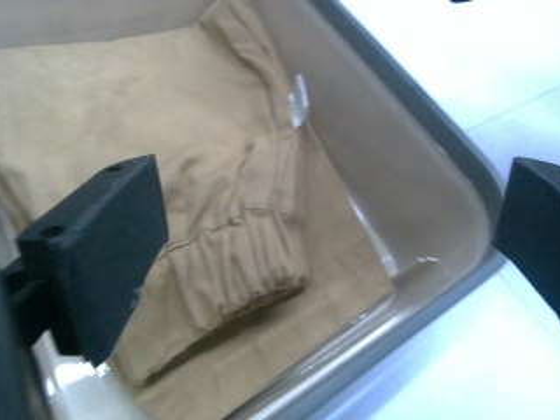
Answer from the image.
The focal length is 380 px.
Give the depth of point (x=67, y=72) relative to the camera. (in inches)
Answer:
around 8.5 inches
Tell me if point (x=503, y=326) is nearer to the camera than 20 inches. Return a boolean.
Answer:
true
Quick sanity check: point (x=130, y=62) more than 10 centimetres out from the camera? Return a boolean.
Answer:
true
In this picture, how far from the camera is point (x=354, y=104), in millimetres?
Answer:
around 201 millimetres
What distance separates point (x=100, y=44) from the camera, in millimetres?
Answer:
around 245 millimetres
